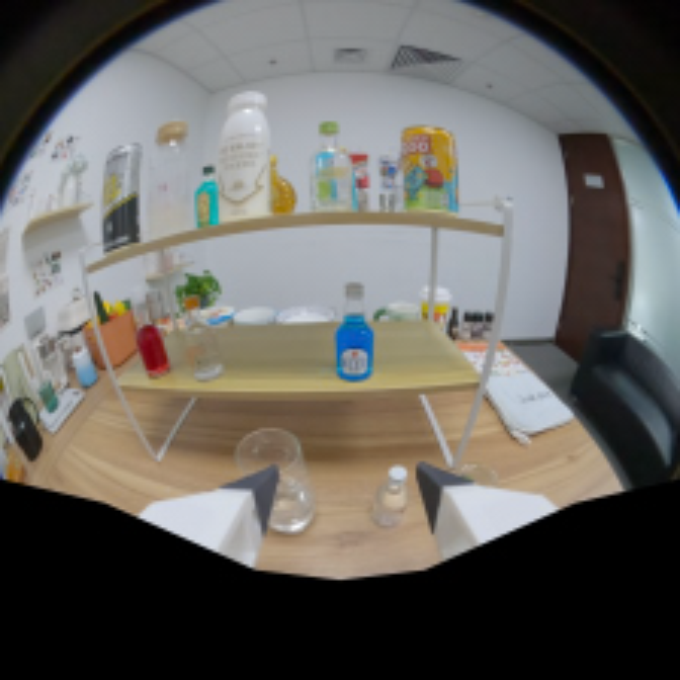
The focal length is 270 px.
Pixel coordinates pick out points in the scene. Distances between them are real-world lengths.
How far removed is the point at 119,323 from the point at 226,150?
0.724 m

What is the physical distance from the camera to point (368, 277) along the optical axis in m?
2.045

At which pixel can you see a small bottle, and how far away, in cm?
(393, 493), 23.8 cm

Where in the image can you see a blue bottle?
(353, 344)

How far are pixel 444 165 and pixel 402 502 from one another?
33.5cm

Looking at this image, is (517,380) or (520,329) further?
(520,329)

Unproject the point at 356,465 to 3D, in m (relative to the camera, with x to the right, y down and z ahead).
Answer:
(0.024, 0.181, 0.358)

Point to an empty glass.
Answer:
(292, 499)

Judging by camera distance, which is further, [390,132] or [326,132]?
[390,132]

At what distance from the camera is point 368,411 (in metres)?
0.472

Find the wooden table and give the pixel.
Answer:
(107,441)

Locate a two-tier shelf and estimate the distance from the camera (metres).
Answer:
[289,365], 0.315 metres

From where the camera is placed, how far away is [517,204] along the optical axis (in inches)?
69.01

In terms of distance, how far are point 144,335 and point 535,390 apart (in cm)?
70.8

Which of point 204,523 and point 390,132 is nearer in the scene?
point 204,523

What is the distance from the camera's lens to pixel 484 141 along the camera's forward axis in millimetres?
1515

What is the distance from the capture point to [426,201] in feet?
0.670

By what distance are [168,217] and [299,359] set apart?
0.230 meters

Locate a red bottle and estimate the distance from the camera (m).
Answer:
[153,347], 0.273 m

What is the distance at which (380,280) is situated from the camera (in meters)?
2.057

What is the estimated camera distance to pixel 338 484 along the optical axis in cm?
32.9

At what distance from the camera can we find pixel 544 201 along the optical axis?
5.585 feet

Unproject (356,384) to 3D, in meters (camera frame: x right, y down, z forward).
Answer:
(0.017, 0.044, 0.277)
